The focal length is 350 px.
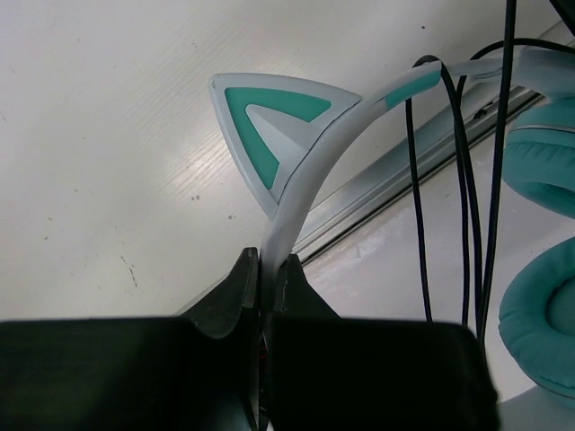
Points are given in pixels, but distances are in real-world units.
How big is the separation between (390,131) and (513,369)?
290 millimetres

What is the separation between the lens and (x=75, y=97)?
0.340 m

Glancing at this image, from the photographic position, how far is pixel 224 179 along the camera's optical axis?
0.351 metres

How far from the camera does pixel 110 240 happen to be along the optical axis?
388 mm

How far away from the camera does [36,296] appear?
426 millimetres

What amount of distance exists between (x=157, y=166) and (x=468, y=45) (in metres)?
0.302

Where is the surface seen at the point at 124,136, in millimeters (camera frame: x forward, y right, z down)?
(348, -162, -82)

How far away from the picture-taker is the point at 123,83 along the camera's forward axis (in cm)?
33.1

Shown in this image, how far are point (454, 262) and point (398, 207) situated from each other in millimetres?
80

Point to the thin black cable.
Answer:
[464,207]

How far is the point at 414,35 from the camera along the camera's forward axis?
291mm

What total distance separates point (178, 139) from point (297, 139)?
25.3 cm

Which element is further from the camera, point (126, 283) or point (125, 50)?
point (126, 283)

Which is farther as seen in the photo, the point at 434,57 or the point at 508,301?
the point at 434,57

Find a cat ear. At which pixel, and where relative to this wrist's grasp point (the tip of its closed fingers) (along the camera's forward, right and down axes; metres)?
[269,127], offset (-0.030, 0.000, -0.048)

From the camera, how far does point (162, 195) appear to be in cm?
36.4

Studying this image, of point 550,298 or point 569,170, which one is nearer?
point 569,170

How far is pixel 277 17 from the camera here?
0.298 meters

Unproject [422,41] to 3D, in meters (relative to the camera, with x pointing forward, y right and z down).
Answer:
(0.292, 0.113, -0.148)
